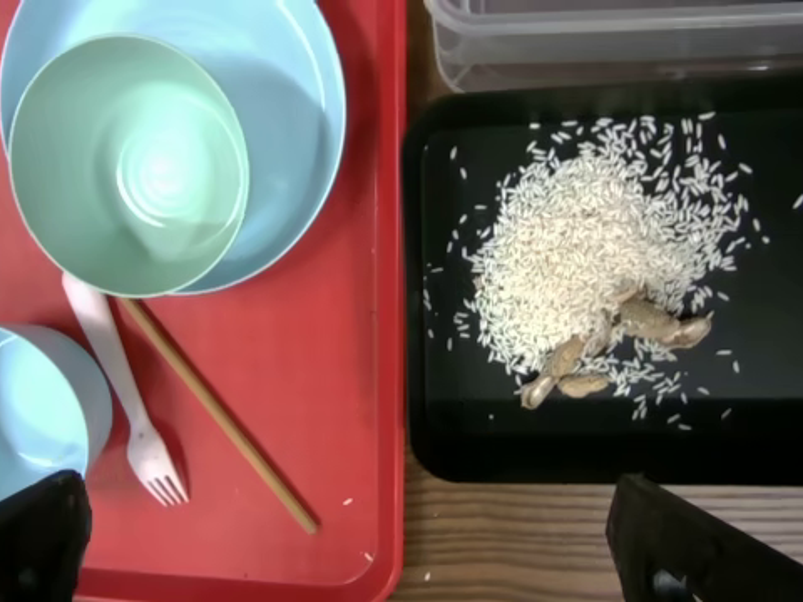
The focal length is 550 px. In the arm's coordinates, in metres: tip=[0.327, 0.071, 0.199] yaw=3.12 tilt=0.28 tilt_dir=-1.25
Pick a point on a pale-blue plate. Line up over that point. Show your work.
Pale-blue plate: pixel (303, 101)
Where the gripper would land: (384, 302)
Offset right in the image ≈ -0.043 m
Offset up in the image ≈ 0.104 m
Image right, in the arm's axes = (cos(yaw), sin(yaw)) = (cos(3.12), sin(3.12)) = (-1.000, 0.022)
Image up, in the arm's axes = (-sin(yaw), cos(yaw)) = (-0.022, -1.000)
Move = offset right · image right + offset up · image up = -0.043 · (-1.000, 0.022) + 0.104 · (-0.022, -1.000) = (0.041, -0.105) m
New position = tip + move = (0.327, 0.071) + (0.041, -0.105) = (0.368, -0.034) m
Length of the move = √(0.041² + (-0.105)²) = 0.113 m
Lined up to begin with (within 0.02 m)? 0.113 ≥ 0.02, so no
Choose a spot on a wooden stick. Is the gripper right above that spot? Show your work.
Wooden stick: pixel (223, 423)
Where the gripper would land: (384, 302)
Offset right in the image ≈ -0.093 m
Offset up in the image ≈ -0.076 m
Image right, in the arm's axes = (cos(yaw), sin(yaw)) = (cos(3.12), sin(3.12)) = (-1.000, 0.022)
Image up, in the arm's axes = (-sin(yaw), cos(yaw)) = (-0.022, -1.000)
Move = offset right · image right + offset up · image up = -0.093 · (-1.000, 0.022) + (-0.076) · (-0.022, -1.000) = (0.095, 0.074) m
New position = tip + move = (0.327, 0.071) + (0.095, 0.074) = (0.422, 0.145) m
Length of the move = √(0.095² + 0.074²) = 0.120 m
Lined up (within 0.02 m)? 0.120 ≥ 0.02, so no
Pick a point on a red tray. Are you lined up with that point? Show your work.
Red tray: pixel (378, 335)
Where the gripper would land: (384, 302)
Offset right in the image ≈ -0.003 m
Offset up in the image ≈ -0.019 m
Image right, in the arm's axes = (cos(yaw), sin(yaw)) = (cos(3.12), sin(3.12)) = (-1.000, 0.022)
Image up, in the arm's axes = (-sin(yaw), cos(yaw)) = (-0.022, -1.000)
Move = offset right · image right + offset up · image up = -0.003 · (-1.000, 0.022) + (-0.019) · (-0.022, -1.000) = (0.003, 0.019) m
New position = tip + move = (0.327, 0.071) + (0.003, 0.019) = (0.330, 0.090) m
Length of the move = √(0.003² + 0.019²) = 0.019 m
Lined up (within 0.02 m)? 0.019 < 0.02, so yes
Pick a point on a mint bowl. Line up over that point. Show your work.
Mint bowl: pixel (126, 166)
Where the gripper would land: (384, 302)
Offset right in the image ≈ -0.144 m
Offset up in the image ≈ 0.072 m
Image right, in the arm's axes = (cos(yaw), sin(yaw)) = (cos(3.12), sin(3.12)) = (-1.000, 0.022)
Image up, in the arm's axes = (-sin(yaw), cos(yaw)) = (-0.022, -1.000)
Move = offset right · image right + offset up · image up = -0.144 · (-1.000, 0.022) + 0.072 · (-0.022, -1.000) = (0.142, -0.075) m
New position = tip + move = (0.327, 0.071) + (0.142, -0.075) = (0.469, -0.004) m
Length of the move = √(0.142² + (-0.075)²) = 0.161 m
Lined up to begin with (within 0.02 m)? 0.161 ≥ 0.02, so no
